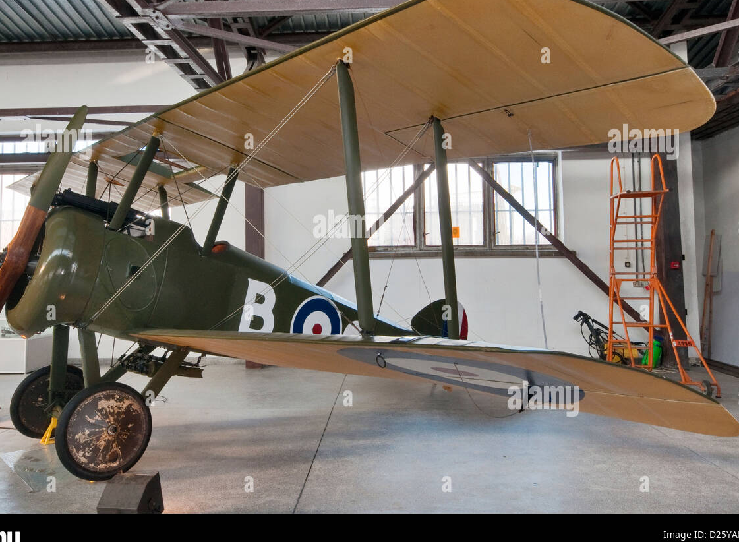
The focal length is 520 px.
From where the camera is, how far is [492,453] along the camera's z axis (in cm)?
366

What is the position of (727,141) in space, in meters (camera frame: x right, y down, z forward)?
(5.72, -2.08, 8.52)

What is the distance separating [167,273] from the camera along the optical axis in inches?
142

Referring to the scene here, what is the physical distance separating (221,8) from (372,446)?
3.91 metres

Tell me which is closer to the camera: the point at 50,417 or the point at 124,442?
the point at 124,442

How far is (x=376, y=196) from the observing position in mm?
8414

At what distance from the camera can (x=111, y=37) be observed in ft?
26.3

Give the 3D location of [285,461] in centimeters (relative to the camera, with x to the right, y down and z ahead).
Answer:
(-56, 126, 345)

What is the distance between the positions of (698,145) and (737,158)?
110 cm

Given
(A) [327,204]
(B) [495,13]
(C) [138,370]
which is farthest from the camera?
(A) [327,204]

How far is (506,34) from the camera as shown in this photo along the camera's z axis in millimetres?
2239

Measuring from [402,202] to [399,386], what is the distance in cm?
285

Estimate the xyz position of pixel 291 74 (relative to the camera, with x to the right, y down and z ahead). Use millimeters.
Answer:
(-423, -1064, 2781)

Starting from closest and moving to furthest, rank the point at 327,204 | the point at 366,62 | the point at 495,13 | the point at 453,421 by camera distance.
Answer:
the point at 495,13 < the point at 366,62 < the point at 453,421 < the point at 327,204

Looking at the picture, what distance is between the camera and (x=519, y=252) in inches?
318

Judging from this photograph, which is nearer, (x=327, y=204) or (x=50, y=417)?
(x=50, y=417)

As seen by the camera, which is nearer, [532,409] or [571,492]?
[571,492]

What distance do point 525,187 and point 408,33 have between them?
21.1 ft

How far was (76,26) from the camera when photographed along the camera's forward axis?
25.3ft

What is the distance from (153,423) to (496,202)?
5991 mm

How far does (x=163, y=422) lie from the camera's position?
4467mm

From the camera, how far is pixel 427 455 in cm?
359

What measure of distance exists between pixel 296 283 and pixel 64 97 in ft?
20.7
